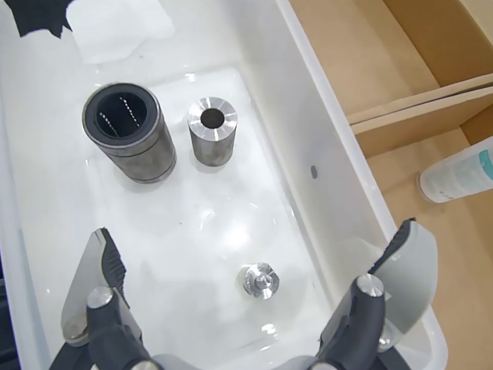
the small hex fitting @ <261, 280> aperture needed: 2.9 cm
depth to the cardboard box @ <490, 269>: 23.4 cm
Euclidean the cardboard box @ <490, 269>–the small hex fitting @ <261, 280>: 24.3 cm
